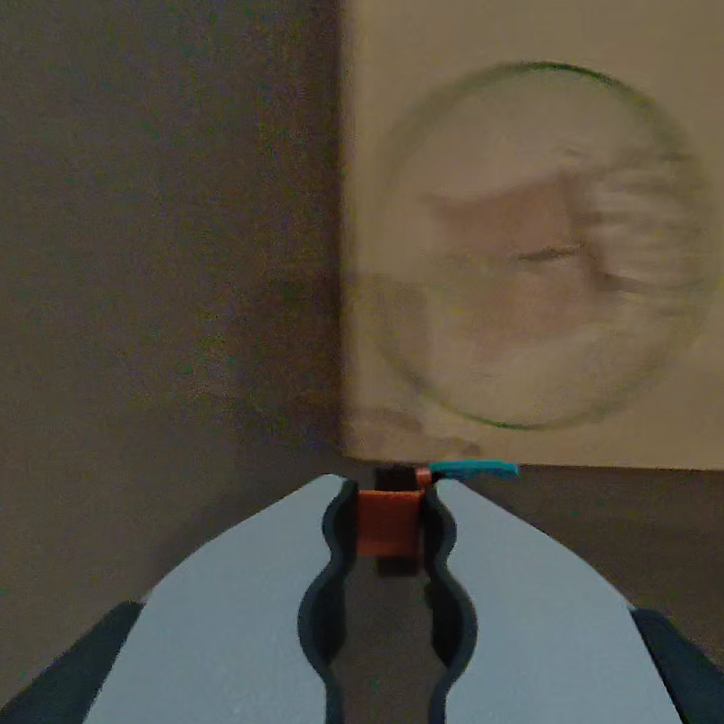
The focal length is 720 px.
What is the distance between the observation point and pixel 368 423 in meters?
0.19

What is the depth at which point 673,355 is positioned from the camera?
0.18 meters

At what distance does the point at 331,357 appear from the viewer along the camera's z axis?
20.1 centimetres

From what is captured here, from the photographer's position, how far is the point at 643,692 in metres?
0.07

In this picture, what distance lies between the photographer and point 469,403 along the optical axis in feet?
0.62
